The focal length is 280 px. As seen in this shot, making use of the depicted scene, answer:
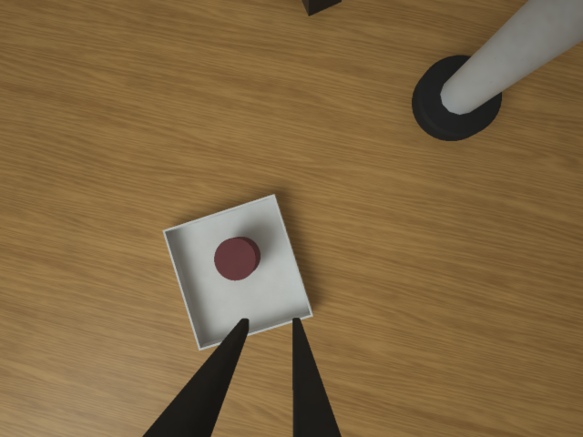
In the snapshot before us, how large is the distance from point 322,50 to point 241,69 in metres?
0.10

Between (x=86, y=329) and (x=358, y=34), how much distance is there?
1.573ft

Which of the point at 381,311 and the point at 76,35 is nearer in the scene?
the point at 381,311

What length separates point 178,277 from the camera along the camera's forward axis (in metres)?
0.32

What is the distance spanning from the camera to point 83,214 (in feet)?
1.14

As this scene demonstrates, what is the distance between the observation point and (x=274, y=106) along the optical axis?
337mm

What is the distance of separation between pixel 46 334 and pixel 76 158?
0.22 meters

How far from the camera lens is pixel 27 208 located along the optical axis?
0.35 m

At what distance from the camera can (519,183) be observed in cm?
32.1

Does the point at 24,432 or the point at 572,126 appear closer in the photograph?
the point at 572,126

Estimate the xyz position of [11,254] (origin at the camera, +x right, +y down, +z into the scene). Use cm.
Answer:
(-34.6, 4.4, 35.1)

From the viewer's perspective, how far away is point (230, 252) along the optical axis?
30.4cm

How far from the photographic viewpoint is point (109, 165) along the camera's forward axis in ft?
1.14

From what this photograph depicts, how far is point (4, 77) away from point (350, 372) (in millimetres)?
555

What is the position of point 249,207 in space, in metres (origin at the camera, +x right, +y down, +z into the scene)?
(-0.050, -0.013, 0.333)

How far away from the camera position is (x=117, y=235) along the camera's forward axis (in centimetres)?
34.4
